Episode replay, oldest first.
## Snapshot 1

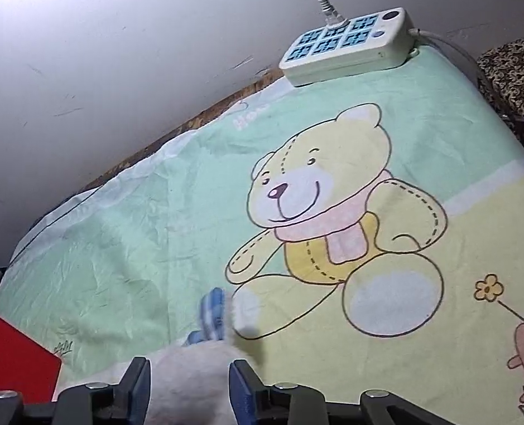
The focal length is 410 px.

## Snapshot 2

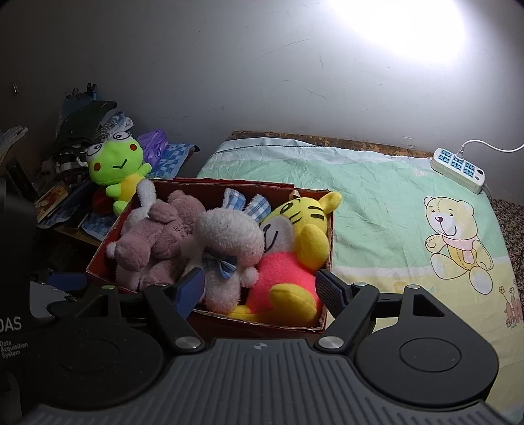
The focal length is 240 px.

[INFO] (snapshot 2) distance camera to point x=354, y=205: 48.2 cm
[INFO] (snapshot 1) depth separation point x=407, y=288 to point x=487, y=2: 28.6 cm
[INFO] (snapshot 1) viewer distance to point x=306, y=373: 24.3 cm
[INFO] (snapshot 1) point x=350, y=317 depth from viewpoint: 25.5 cm
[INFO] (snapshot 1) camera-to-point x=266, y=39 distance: 59.4 cm
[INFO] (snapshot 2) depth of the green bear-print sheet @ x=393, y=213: 46.1 cm
